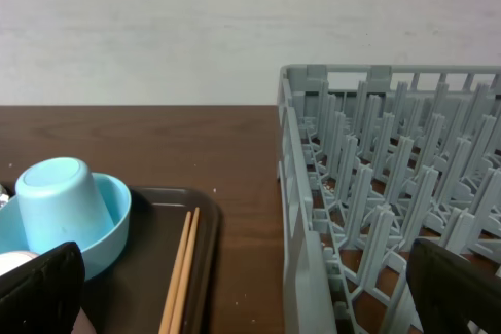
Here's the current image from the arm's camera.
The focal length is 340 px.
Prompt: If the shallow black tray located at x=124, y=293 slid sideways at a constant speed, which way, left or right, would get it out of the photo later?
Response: right

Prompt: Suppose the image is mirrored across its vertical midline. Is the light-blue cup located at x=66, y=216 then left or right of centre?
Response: right

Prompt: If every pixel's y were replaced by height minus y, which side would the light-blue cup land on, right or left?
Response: left

